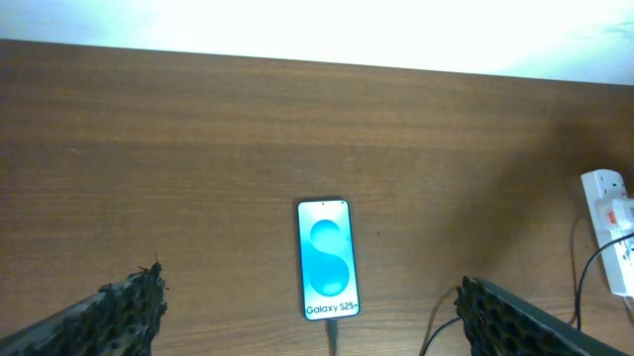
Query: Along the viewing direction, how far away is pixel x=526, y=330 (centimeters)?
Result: Pixel x=526, y=330 sits about 6.9cm away.
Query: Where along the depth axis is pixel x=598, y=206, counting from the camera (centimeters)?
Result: Depth: 54.2cm.
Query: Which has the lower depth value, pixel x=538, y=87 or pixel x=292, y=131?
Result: That's pixel x=292, y=131.
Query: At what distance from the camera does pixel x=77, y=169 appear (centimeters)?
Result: Close to 42.1cm.
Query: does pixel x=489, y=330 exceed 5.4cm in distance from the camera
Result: yes
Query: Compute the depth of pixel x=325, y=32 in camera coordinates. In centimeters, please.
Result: 47.0cm from the camera.
